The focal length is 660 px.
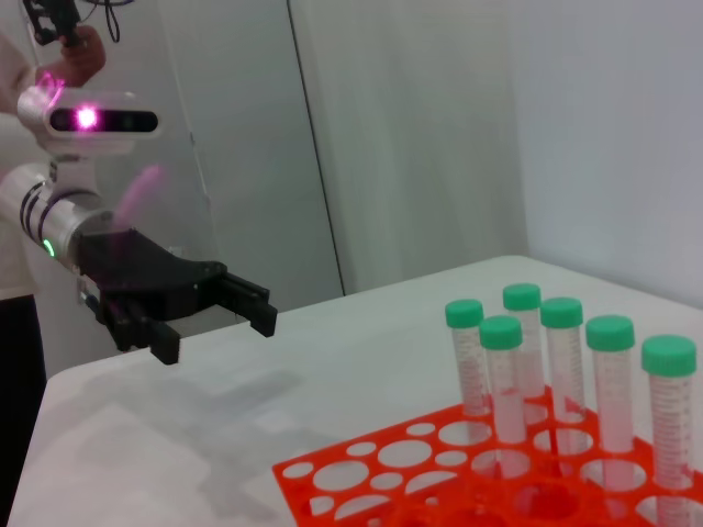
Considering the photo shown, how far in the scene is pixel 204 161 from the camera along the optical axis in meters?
1.86

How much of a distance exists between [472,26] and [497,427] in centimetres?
76.4

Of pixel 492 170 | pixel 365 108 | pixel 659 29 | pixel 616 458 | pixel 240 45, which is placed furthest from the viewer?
pixel 240 45

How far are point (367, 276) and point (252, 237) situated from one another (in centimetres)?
41.2

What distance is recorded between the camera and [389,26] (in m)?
1.25

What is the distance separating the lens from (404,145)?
131.1cm

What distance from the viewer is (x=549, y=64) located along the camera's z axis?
755 millimetres

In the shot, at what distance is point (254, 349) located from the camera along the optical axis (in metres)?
0.73

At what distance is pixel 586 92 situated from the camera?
70.9cm

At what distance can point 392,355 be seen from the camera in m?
0.66

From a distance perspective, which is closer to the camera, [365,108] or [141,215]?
[365,108]

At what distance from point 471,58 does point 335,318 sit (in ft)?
1.56

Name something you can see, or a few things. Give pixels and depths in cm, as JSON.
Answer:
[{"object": "tubes", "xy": [562, 342], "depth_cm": 35.3}, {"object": "rack", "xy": [352, 475], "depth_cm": 41.1}]

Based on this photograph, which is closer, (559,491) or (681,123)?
(559,491)

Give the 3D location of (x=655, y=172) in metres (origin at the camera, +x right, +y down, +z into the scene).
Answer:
(0.283, -0.088, 0.641)

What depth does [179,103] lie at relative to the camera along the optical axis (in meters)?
1.81

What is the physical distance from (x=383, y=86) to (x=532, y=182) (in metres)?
0.58

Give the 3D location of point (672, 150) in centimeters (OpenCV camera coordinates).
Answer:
(28.7, -10.5, 61.3)
